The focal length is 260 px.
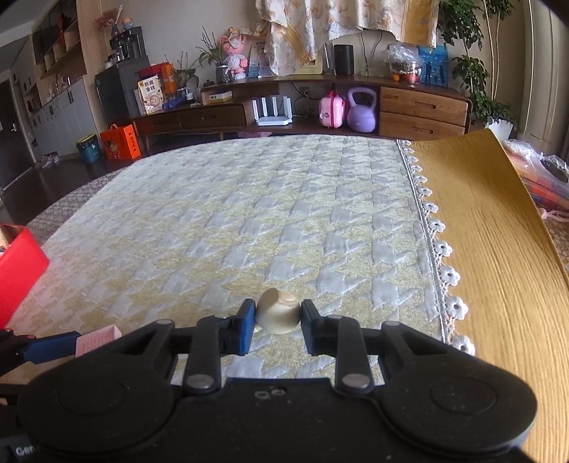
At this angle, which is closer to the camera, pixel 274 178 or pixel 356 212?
pixel 356 212

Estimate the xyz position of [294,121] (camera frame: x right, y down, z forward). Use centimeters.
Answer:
(10.4, -81.1, 163.6)

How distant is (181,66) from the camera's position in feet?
5.85

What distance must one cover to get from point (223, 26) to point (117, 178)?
1792 millimetres

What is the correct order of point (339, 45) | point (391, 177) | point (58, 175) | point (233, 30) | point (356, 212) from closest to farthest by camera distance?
point (356, 212), point (391, 177), point (339, 45), point (233, 30), point (58, 175)

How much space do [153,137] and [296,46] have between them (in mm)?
1548

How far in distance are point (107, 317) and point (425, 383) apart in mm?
236

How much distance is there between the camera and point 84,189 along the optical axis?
444 mm

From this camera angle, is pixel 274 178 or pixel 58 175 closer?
pixel 274 178

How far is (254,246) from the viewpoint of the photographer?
0.801 feet

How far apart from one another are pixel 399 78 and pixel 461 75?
0.41 m

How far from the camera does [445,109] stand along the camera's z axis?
106.2 centimetres

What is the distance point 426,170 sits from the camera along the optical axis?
1.083ft

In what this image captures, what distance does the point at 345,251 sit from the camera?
22.6cm

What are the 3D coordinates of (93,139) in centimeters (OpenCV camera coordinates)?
(-199.1, -111.5, 216.4)

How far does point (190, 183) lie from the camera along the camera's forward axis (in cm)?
36.0

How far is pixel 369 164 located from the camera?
354 mm

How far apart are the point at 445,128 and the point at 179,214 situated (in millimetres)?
1427

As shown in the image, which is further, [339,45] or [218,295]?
[339,45]

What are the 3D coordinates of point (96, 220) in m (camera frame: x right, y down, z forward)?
(-0.270, -0.033, 0.323)

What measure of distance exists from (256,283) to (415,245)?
0.15 meters

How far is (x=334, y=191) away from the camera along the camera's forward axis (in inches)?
11.99

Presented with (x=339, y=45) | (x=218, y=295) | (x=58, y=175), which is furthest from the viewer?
(x=58, y=175)
